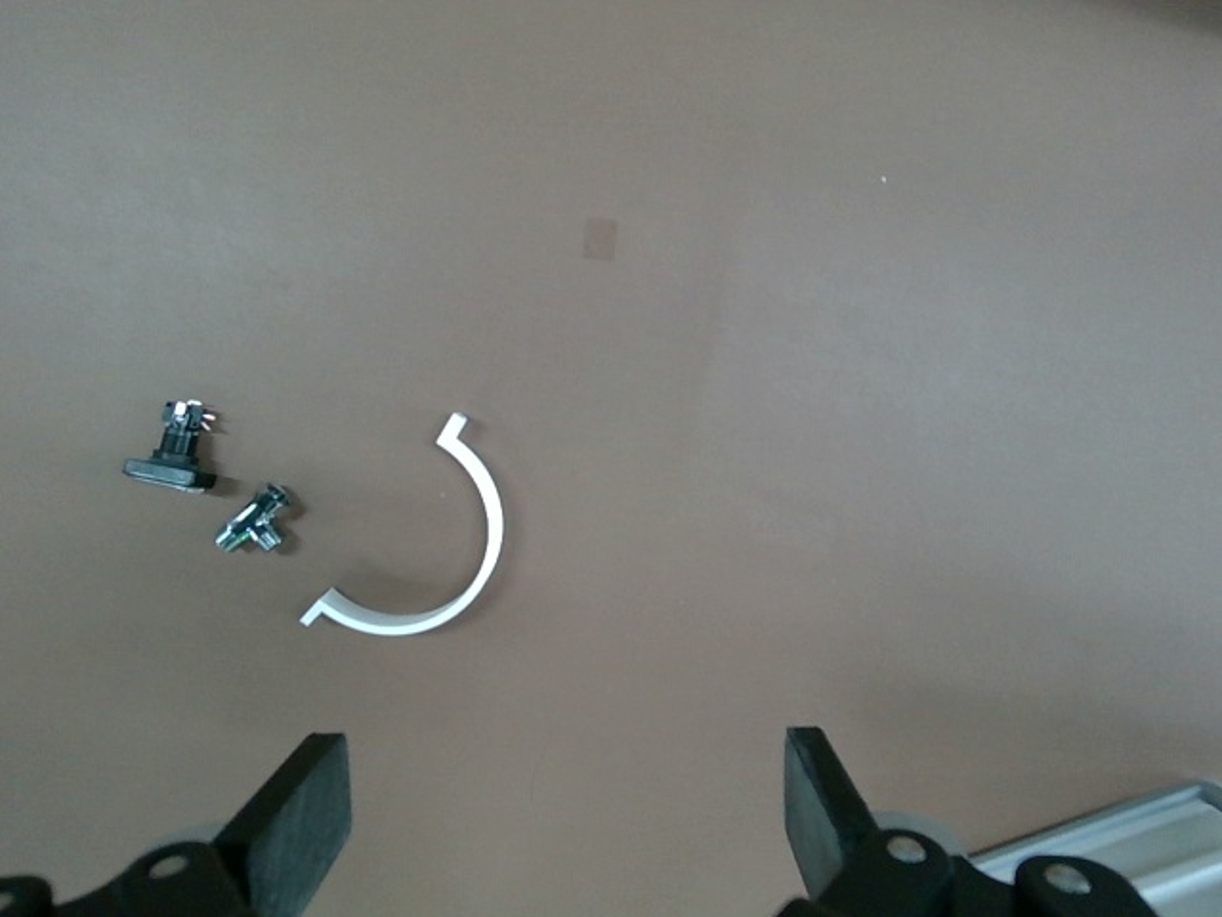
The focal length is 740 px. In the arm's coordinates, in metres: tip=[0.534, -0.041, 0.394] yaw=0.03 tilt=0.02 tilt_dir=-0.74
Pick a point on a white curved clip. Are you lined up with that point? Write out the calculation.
White curved clip: at (337, 606)
Spot straight below the gripper: (595, 494)
Error right in the picture ~ -0.197 m
Error up in the picture ~ -0.079 m
Picture right, in the arm's axes = (cos(yaw), sin(yaw)) = (cos(0.03), sin(0.03)) = (1.000, 0.030)
Picture up, in the arm's axes = (-sin(yaw), cos(yaw)) = (-0.030, 1.000)
Move = error right * picture right + error up * picture up = -0.197 * (1.000, 0.030) + (-0.079) * (-0.030, 1.000) = (-0.195, -0.085) m
New position = tip + move = (0.534, -0.041) + (-0.195, -0.085) = (0.339, -0.126) m
Distance to move = sqrt((-0.195)**2 + (-0.085)**2) = 0.213 m
Lined up (within 0.02 m)? 0.213 >= 0.02, so no
